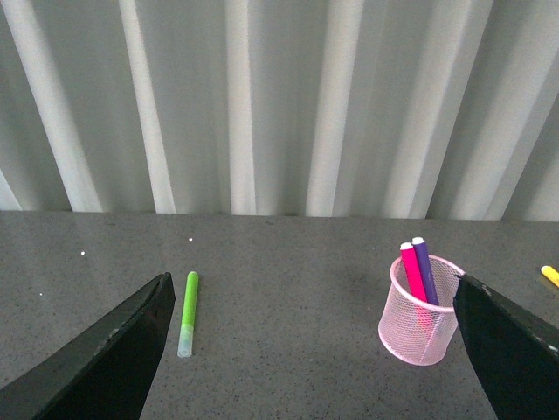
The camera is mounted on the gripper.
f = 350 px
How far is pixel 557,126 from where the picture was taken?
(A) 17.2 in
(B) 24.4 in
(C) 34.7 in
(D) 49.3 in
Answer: B
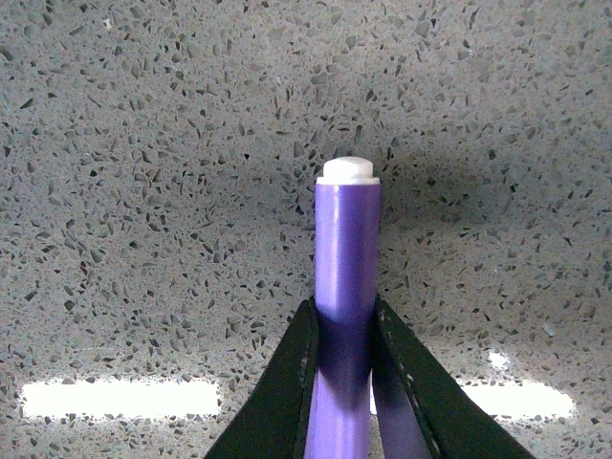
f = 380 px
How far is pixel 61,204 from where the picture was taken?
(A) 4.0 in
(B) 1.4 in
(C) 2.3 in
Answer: A
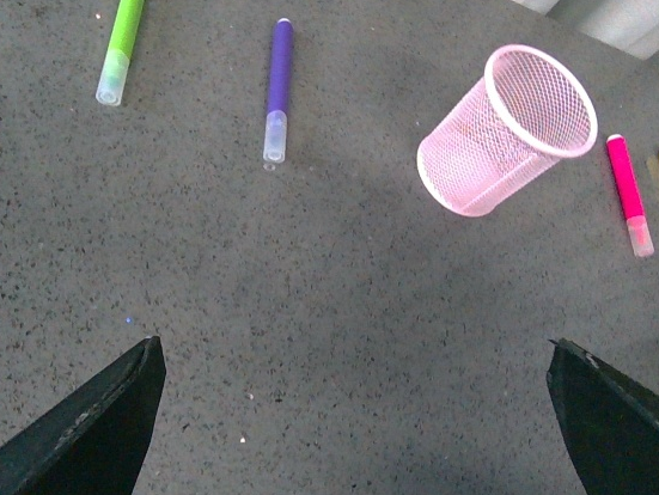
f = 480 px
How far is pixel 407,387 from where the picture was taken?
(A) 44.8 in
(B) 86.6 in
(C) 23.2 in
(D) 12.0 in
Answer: D
